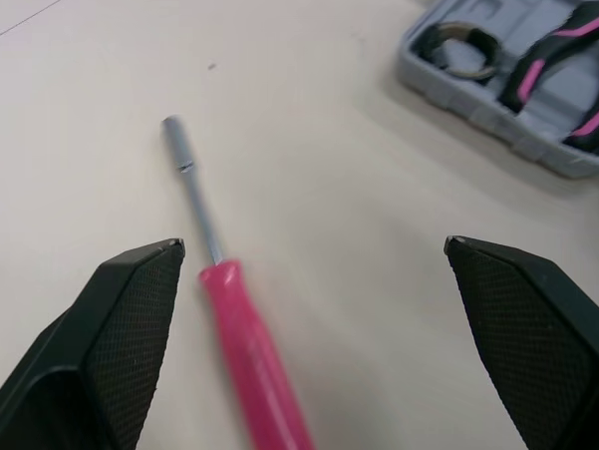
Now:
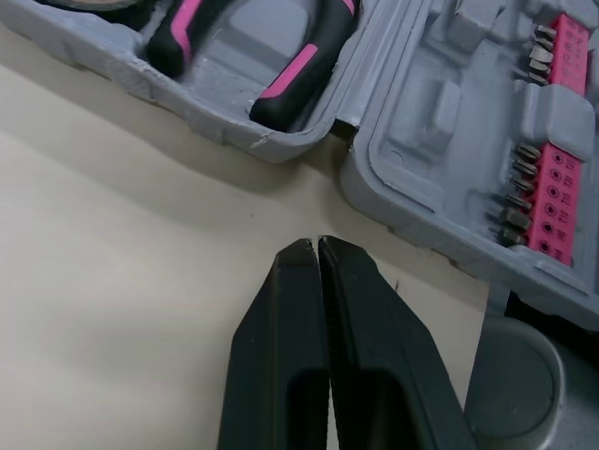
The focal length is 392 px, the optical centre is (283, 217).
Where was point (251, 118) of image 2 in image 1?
[569, 145]
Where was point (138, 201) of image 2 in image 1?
[479, 189]
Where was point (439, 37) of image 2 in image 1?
out of view
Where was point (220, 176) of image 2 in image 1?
[529, 182]
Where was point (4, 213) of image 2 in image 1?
[407, 185]
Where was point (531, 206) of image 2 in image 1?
out of view
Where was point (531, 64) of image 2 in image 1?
out of view
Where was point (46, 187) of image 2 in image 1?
[428, 174]
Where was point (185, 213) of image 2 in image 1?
[508, 201]
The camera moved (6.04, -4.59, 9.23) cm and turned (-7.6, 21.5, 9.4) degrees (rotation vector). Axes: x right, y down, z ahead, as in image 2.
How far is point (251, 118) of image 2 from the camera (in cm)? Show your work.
Same point in image 1: (569, 145)
Lens distortion: small
Without the rotation = (569, 145) rotated by (7.6, -21.5, -9.4) degrees = (375, 77)
Parallax in x = 375 - 251 = 124 px
Pixels from centre = 375 - 283 = 92 px
Depth = (focal length * move right - pixels from centre * move ahead) / parallax = (392 * 6.04 - 92 * 9.23) / 124 = (2367.68 - 849.16) / 124 = 1518.52 / 124 = 12.2 cm
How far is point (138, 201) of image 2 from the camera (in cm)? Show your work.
Same point in image 1: (479, 189)
Lens distortion: small
Without the rotation = (479, 189) rotated by (7.6, -21.5, -9.4) degrees = (310, 123)
Parallax in x = 310 - 138 = 172 px
Pixels from centre = 310 - 283 = 27 px
Depth = (focal length * move right - pixels from centre * move ahead) / parallax = (392 * 6.04 - 27 * 9.23) / 172 = (2367.68 - 249.21) / 172 = 2118.47 / 172 = 12.3 cm
